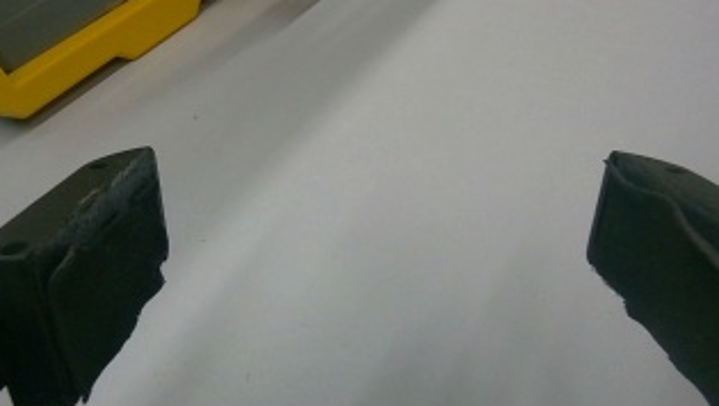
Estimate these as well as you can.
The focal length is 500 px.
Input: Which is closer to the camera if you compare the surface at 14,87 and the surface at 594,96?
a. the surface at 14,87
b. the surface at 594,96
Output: b
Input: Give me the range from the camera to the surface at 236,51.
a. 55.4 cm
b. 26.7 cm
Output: b
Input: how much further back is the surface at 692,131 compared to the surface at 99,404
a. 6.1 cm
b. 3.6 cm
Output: b
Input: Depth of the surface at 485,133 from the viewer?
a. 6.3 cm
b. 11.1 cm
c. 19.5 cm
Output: c
